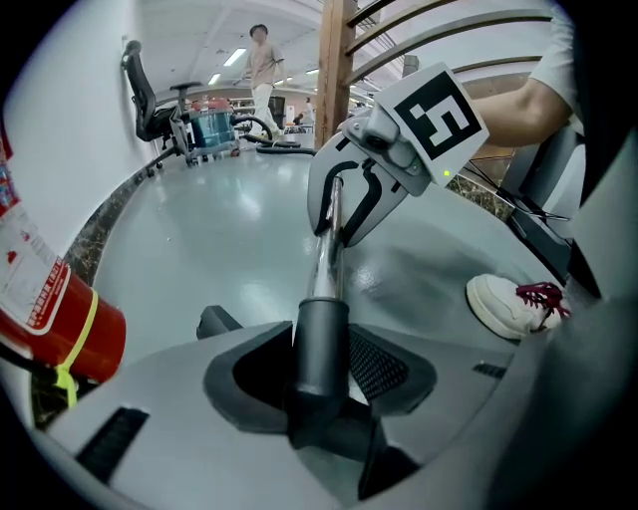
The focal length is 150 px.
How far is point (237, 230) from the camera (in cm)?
28.8
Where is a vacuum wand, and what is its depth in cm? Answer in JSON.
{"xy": [317, 384], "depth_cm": 6.9}
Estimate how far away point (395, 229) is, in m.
0.324
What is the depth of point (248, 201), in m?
0.382
